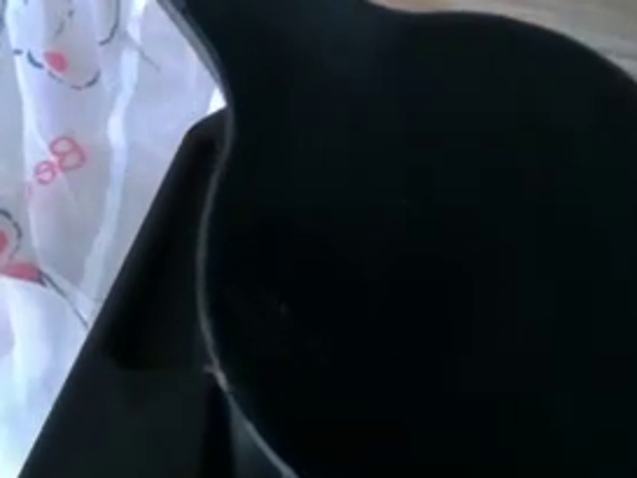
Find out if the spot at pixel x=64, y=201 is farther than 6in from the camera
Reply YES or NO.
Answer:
YES
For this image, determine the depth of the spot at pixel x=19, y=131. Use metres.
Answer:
about 0.356m
